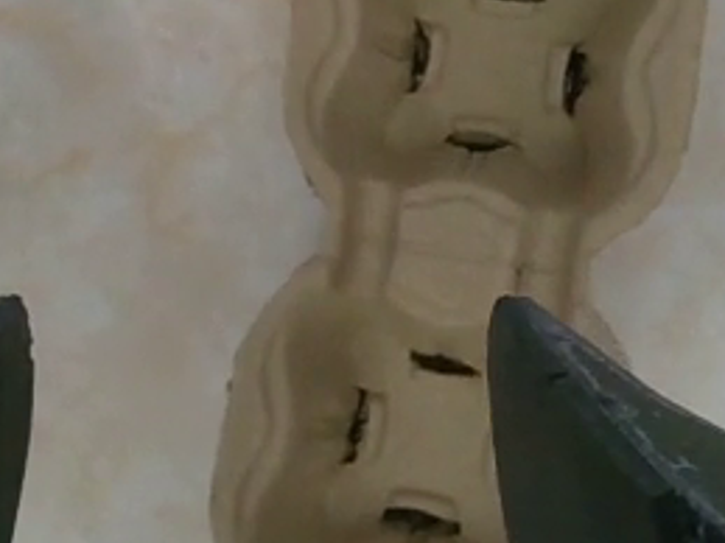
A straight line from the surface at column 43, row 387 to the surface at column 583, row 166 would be 0.200 metres long.
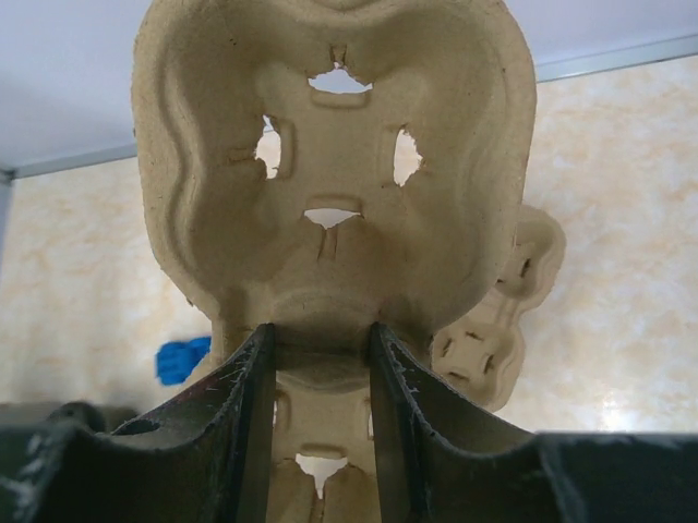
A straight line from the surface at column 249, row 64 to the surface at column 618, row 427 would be 0.501 metres long.
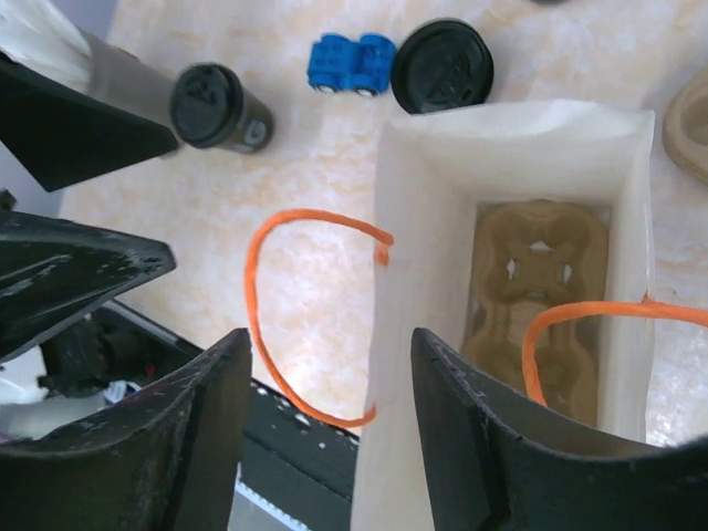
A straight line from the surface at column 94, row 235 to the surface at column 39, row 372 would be 0.417 metres long.
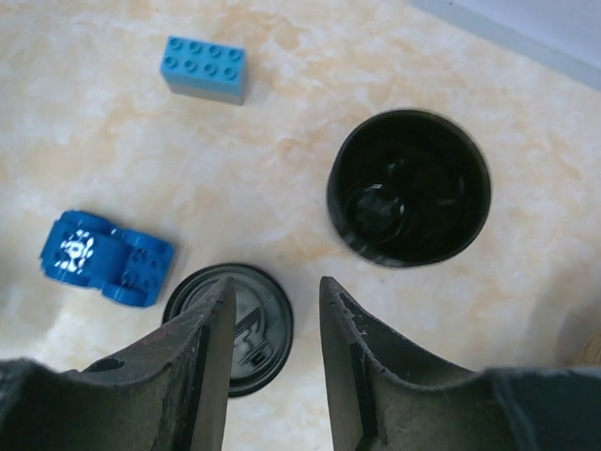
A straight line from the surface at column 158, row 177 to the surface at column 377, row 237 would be 0.190 metres long.
